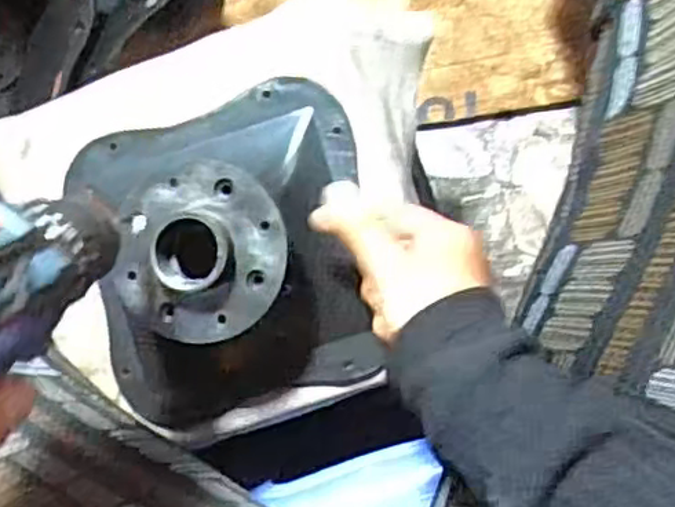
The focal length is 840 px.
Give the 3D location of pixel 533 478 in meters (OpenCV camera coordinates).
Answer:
(0.080, 0.092, 0.341)

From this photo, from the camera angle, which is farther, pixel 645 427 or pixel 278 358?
pixel 278 358

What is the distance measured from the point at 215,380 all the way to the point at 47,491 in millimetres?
125

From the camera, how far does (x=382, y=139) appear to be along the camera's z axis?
526 millimetres

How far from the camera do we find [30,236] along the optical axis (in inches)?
11.62

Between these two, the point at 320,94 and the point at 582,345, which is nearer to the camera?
the point at 582,345

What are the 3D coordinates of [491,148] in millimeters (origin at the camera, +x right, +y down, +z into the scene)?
(138, -95, 758)

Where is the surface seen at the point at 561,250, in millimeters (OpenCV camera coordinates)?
(105, -2, 394)

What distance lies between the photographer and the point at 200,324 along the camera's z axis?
1.492ft

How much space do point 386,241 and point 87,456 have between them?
201mm

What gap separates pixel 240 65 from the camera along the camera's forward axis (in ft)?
1.740

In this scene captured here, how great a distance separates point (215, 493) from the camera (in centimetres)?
47.7

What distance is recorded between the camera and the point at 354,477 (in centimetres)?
55.1

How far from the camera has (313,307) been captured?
513mm

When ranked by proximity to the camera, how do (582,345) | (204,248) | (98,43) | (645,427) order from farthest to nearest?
(98,43)
(204,248)
(582,345)
(645,427)

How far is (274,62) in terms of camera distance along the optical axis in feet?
1.727

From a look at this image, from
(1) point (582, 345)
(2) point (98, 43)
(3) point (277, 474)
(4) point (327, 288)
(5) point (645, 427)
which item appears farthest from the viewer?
(2) point (98, 43)

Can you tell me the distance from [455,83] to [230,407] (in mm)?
387

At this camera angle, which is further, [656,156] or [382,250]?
[382,250]

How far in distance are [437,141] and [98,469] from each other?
444 millimetres

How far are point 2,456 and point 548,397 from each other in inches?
10.84

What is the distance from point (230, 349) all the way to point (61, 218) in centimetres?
20.9

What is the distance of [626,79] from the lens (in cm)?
37.1
